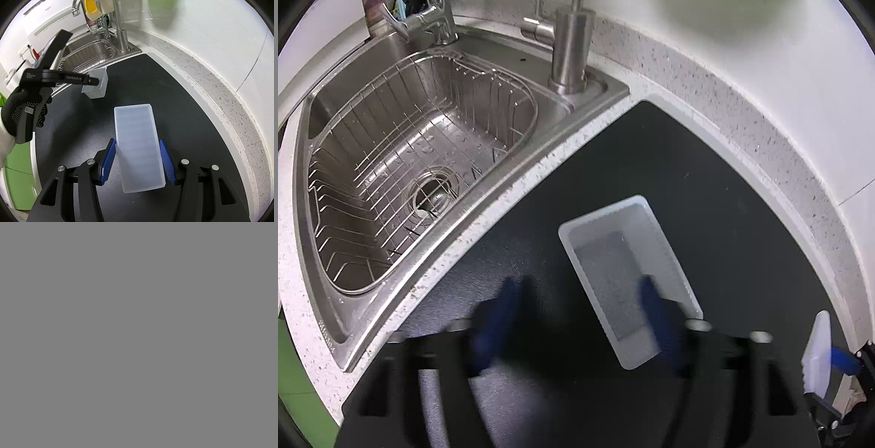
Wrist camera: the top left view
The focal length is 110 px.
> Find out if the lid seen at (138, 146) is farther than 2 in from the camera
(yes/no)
yes
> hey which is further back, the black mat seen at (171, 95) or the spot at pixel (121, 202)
The black mat seen at (171, 95) is further.
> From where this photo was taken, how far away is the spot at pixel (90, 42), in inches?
27.8 in from the camera.
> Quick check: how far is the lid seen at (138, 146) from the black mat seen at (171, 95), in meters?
Around 0.154 m.
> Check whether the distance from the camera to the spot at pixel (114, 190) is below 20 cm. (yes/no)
yes
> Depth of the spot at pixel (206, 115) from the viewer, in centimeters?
I'd say 19.3 cm.
